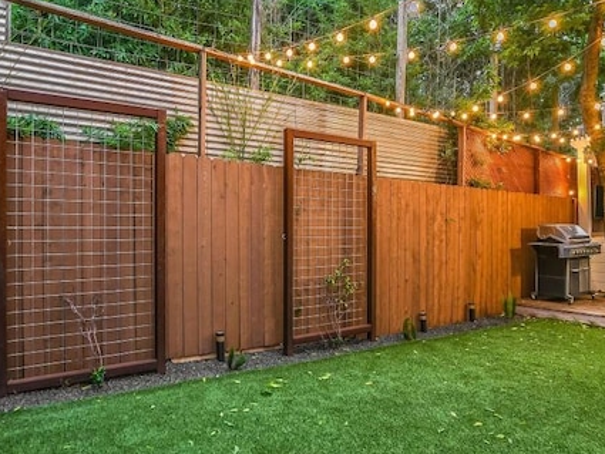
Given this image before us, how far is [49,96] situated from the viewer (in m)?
2.96

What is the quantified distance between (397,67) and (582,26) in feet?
8.12

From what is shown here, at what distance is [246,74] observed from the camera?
5.65m

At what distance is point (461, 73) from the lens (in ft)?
33.3

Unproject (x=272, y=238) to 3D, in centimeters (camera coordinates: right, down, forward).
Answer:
(-27, 10, 425)

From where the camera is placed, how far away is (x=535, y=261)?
269 inches

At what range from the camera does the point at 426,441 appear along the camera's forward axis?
247 cm

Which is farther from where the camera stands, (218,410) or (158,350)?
(158,350)

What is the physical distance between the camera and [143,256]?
11.5 ft

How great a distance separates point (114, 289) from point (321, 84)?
2942 mm

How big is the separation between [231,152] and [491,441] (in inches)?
137

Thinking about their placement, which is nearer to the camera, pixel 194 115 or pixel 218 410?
pixel 218 410

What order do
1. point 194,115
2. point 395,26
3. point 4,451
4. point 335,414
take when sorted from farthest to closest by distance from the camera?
point 395,26 → point 194,115 → point 335,414 → point 4,451

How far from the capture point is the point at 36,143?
3.08 meters

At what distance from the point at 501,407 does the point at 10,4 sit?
489cm

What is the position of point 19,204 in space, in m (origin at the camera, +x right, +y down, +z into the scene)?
(-1.84, -0.15, 3.01)

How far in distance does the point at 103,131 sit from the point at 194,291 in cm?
160

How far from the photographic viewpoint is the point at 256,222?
4163 millimetres

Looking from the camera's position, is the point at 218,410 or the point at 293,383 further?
the point at 293,383

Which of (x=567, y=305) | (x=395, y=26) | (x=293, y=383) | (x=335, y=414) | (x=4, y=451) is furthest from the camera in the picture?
(x=395, y=26)

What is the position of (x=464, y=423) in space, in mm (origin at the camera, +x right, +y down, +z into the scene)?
(902, 1099, 2734)

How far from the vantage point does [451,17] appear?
9.77 metres

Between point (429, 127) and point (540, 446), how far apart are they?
4.99 metres
